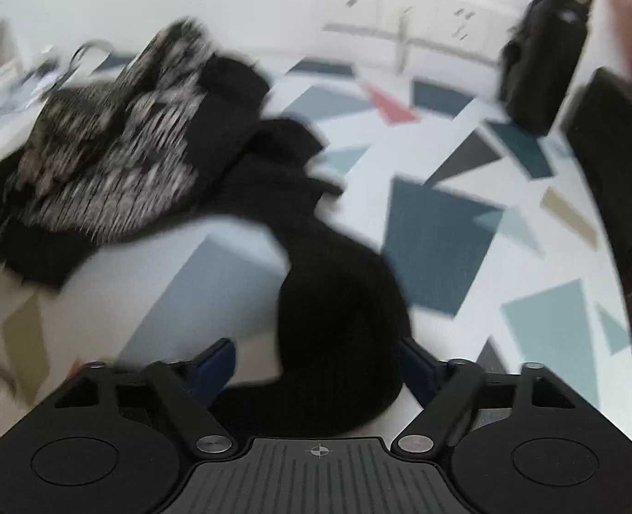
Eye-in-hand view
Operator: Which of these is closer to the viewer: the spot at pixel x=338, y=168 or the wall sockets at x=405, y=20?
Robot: The spot at pixel x=338, y=168.
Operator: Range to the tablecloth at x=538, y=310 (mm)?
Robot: 237 mm.
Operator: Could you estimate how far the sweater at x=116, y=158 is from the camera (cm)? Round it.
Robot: 27 cm.
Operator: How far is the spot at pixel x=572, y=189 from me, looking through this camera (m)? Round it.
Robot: 0.34 m.
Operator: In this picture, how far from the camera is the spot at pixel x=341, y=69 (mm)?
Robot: 484 mm.
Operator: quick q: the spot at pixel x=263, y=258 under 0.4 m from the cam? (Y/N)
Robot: Y.
